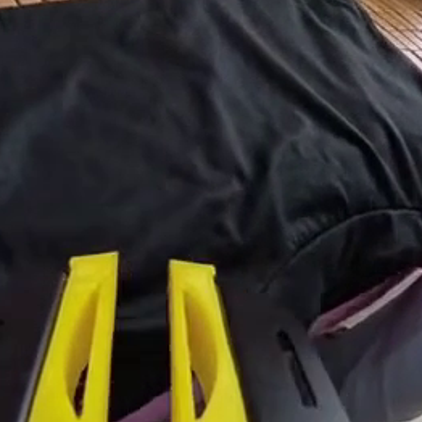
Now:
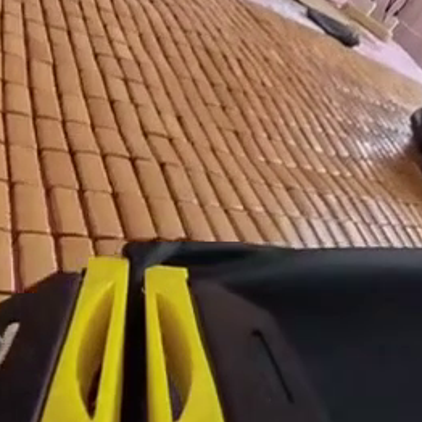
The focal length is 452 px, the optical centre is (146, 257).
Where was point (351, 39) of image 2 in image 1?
out of view
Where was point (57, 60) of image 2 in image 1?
out of view
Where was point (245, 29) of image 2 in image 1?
out of view
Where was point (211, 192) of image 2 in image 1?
out of view
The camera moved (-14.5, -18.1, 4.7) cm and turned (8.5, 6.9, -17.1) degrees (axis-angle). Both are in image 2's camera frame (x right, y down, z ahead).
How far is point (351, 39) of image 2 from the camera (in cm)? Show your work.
Same point in image 1: out of view, so can't triangulate
Depth ≈ 101.5 cm
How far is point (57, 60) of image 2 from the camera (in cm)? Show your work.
Same point in image 1: out of view, so can't triangulate
Depth ≈ 40.7 cm
